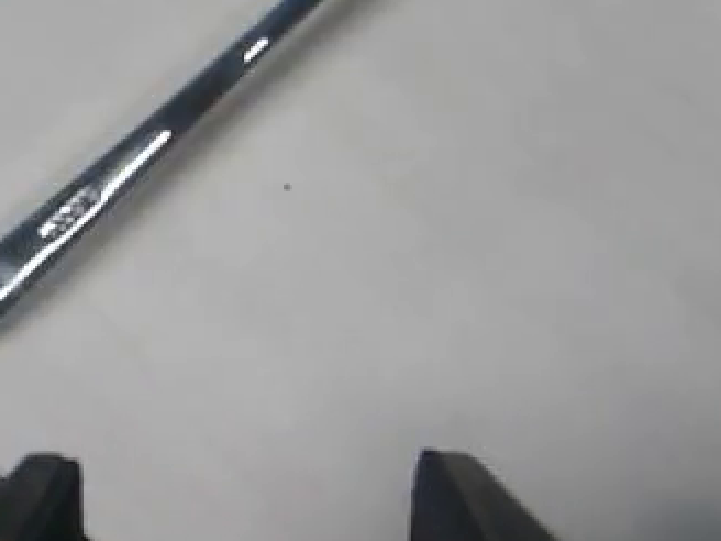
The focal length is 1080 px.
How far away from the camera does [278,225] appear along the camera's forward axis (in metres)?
0.174

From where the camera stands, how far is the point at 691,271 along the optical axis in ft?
0.577

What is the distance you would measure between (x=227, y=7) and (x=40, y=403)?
80mm

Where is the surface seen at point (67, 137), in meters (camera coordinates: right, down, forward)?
(-0.047, -0.021, 0.168)

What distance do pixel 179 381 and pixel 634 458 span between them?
3.12 inches

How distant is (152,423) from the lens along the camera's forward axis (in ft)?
0.631

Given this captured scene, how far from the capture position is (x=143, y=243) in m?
0.176

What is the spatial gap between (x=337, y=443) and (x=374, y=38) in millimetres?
73

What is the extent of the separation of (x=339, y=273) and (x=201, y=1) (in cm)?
4.9

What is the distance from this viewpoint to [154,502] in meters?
0.201

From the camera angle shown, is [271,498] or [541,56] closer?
[541,56]

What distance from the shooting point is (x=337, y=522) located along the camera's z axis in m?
0.201

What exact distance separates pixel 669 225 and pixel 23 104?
0.335ft

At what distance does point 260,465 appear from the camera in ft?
0.642

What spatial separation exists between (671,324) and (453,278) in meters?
0.035

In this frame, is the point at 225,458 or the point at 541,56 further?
the point at 225,458

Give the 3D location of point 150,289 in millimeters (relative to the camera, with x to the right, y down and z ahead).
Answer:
(-35, 3, 180)

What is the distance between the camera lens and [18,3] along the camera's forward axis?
0.159m

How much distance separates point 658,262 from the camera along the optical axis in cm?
17.5

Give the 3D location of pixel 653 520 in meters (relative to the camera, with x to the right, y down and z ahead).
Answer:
(0.051, 0.044, 0.198)
